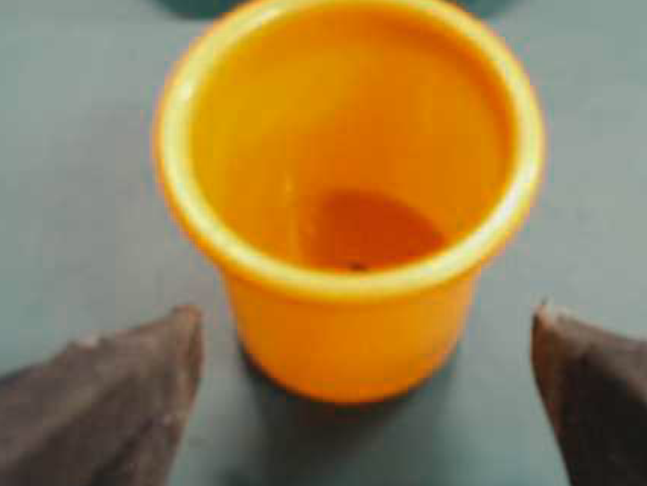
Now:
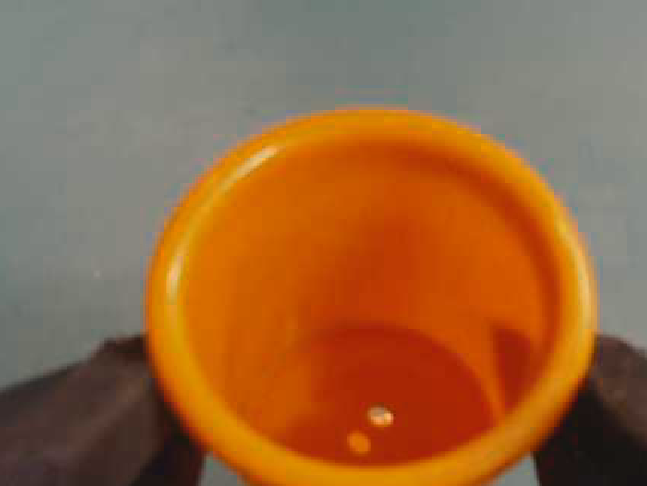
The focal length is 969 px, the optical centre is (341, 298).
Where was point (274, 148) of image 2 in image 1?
moved
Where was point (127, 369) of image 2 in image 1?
on the gripper
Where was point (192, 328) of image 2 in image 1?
moved
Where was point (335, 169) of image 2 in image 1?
moved
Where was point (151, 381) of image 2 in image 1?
on the gripper
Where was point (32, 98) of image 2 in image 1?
out of view
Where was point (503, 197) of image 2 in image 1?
moved
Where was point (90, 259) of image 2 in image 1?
out of view
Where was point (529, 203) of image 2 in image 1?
moved
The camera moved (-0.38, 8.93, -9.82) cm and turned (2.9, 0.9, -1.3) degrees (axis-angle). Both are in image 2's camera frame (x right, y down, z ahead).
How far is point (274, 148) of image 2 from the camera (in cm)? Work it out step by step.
Same point in image 1: it moved, so can't triangulate
Depth by eye ≈ 12.9 cm
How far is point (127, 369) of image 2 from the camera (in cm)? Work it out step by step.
Same point in image 1: it moves with the camera, so can't triangulate
Depth by eye ≈ 11.4 cm
